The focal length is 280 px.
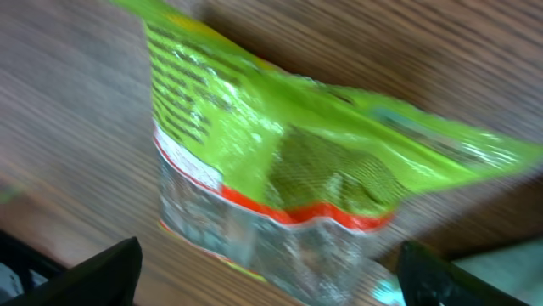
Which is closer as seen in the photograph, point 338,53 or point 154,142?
point 338,53

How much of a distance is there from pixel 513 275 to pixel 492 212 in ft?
0.093

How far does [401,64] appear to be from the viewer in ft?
0.357

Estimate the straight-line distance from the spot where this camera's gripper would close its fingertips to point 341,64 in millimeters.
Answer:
81

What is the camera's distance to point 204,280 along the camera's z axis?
232 mm

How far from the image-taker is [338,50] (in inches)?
4.47

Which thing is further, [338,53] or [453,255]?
[453,255]

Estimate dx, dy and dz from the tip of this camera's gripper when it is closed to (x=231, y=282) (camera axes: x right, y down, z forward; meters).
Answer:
(-0.030, 0.070, 0.125)

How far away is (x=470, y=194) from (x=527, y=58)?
0.197 ft

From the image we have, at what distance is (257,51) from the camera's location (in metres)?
0.124

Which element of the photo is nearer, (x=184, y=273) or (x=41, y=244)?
(x=184, y=273)

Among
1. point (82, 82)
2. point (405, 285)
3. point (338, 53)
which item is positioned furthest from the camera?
point (82, 82)

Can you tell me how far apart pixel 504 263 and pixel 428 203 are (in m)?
0.041

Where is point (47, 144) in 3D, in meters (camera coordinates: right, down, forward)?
(-0.169, -0.006, 0.208)

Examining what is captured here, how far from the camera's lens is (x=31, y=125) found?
202 mm

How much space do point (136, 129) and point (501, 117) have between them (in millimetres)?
185

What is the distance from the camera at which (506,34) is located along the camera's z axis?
9.5 cm

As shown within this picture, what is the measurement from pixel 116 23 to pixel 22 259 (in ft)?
1.040

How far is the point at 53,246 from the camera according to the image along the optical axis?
293mm

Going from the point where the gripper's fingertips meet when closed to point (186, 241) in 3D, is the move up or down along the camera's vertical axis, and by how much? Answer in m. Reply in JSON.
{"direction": "down", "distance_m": 0.034}

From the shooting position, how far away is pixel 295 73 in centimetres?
12.4

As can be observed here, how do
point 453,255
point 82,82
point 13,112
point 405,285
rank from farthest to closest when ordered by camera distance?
point 13,112 > point 82,82 > point 453,255 > point 405,285

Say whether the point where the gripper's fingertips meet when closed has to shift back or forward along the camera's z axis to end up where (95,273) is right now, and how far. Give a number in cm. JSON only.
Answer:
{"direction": "back", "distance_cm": 2.4}

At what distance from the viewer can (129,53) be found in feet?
0.477

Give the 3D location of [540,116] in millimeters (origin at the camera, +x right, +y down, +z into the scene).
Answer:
(102, -13, 103)

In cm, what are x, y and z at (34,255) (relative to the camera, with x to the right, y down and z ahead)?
(-26.6, 11.7, 30.9)

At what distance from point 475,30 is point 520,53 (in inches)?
0.69
